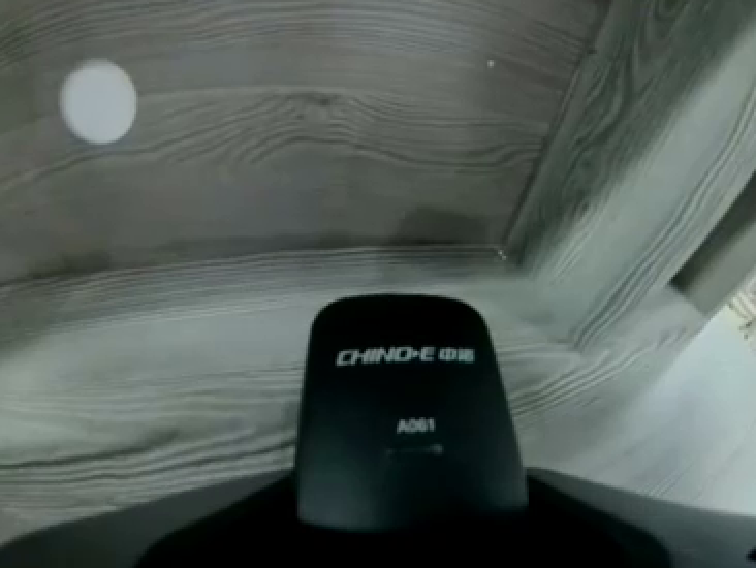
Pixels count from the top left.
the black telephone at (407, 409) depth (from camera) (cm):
8.6
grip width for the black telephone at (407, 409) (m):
0.064
